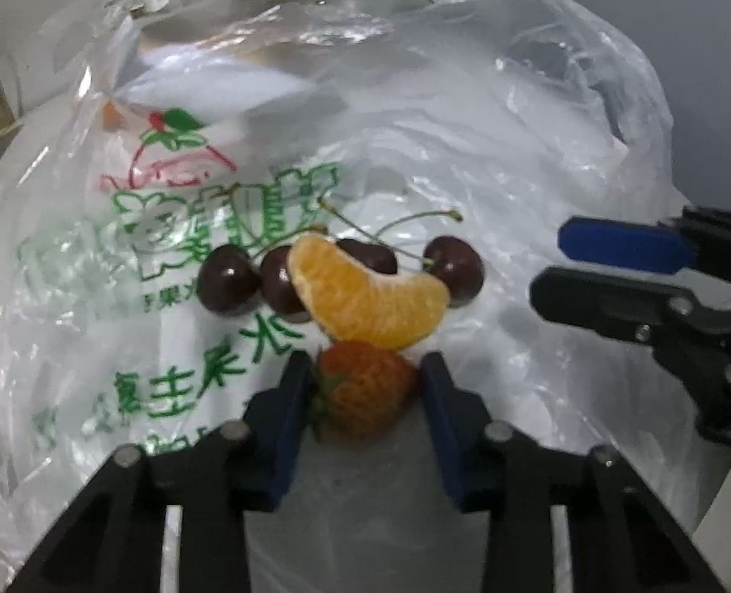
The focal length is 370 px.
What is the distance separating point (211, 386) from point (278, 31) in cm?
13.6

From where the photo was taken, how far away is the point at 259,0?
30.5 centimetres

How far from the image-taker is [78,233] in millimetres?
117

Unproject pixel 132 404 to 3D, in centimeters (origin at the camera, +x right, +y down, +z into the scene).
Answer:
(-9.1, 4.4, 11.9)

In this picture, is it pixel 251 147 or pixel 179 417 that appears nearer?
pixel 179 417

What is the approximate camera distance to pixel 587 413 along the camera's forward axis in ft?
0.40

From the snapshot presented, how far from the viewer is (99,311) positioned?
0.13m

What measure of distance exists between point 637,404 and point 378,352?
117 mm

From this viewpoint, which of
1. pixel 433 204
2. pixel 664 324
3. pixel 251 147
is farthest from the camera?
pixel 433 204

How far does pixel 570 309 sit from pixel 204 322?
137 mm

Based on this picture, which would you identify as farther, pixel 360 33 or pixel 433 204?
pixel 433 204

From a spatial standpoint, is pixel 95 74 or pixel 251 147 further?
pixel 251 147

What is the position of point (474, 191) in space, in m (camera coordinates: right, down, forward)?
(0.051, -0.049, 0.162)

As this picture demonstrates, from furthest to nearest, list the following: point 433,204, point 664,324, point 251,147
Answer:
point 433,204
point 251,147
point 664,324

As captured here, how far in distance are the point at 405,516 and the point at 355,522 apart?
16 millimetres

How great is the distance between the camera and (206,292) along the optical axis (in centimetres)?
13.5

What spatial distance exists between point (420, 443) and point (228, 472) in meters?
0.07

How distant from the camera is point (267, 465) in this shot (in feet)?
0.24

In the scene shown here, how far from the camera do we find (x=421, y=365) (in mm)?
116

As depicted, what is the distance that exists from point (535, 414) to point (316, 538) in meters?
0.09

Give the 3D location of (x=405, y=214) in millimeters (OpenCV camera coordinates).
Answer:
(20, -40, 175)

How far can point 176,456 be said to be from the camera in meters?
0.07

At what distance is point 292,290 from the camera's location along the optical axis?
0.13 meters
